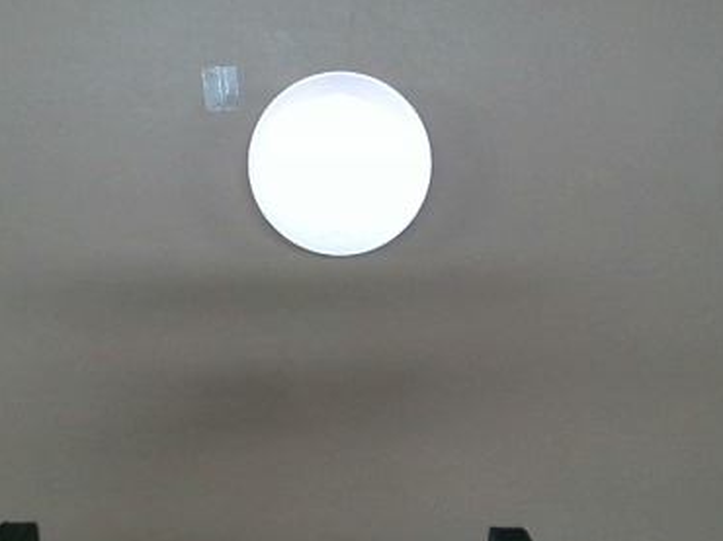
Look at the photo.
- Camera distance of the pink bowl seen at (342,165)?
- Looks like 0.535 m.
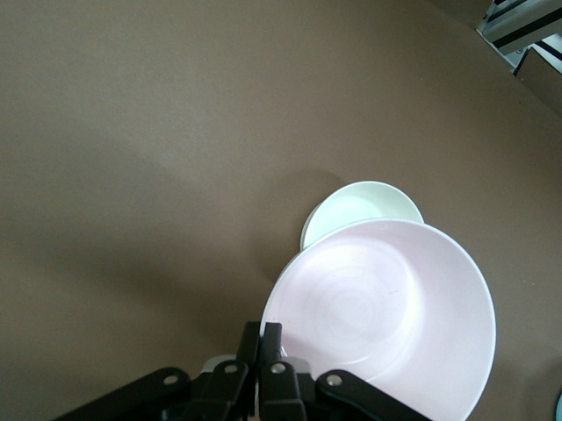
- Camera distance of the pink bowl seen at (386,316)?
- Looks like 0.198 m.
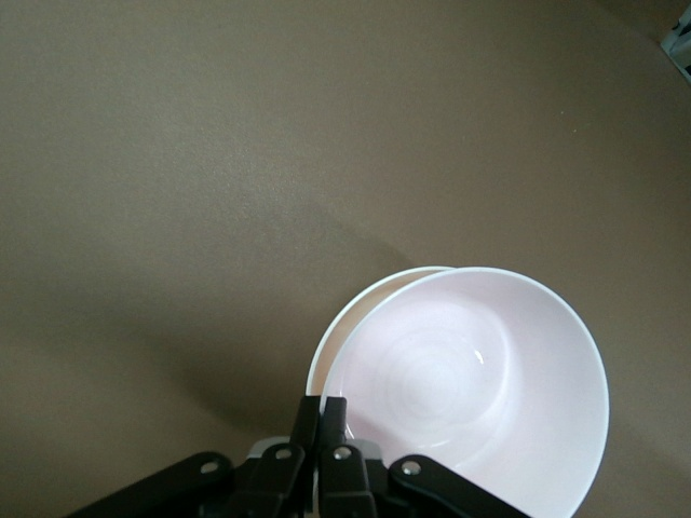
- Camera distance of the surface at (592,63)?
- Looks like 0.259 m.
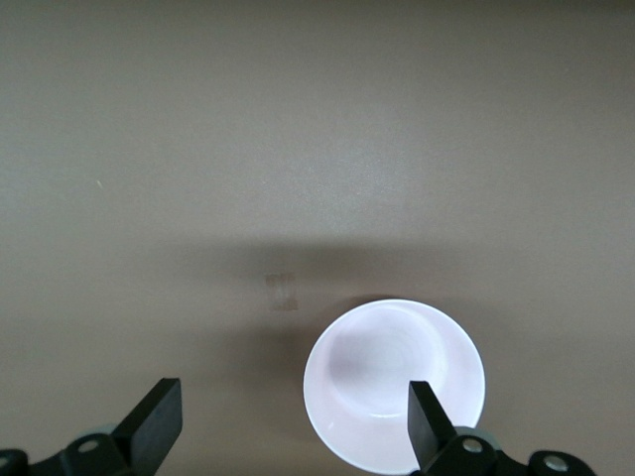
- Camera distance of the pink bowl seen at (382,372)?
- Looks like 0.296 m.
